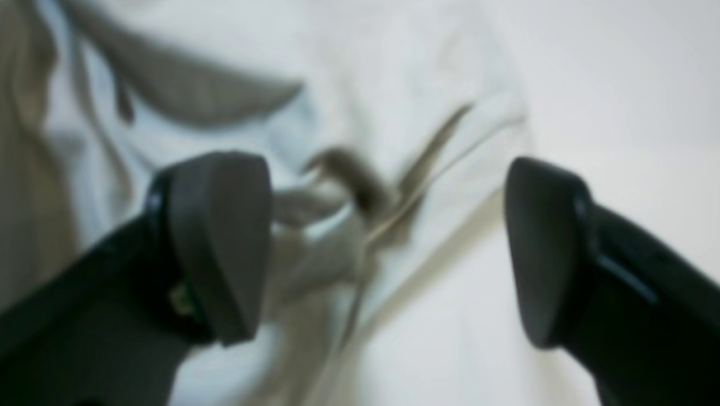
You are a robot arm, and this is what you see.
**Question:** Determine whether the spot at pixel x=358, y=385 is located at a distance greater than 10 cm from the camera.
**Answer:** Yes

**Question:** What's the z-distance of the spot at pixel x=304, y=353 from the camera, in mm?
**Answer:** 152 mm

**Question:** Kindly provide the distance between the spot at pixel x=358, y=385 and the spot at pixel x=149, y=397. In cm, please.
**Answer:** 9.0 cm

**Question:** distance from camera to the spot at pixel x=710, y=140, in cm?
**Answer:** 18.5 cm

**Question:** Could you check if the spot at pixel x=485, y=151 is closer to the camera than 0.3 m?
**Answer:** Yes

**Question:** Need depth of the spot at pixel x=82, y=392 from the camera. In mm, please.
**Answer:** 63 mm

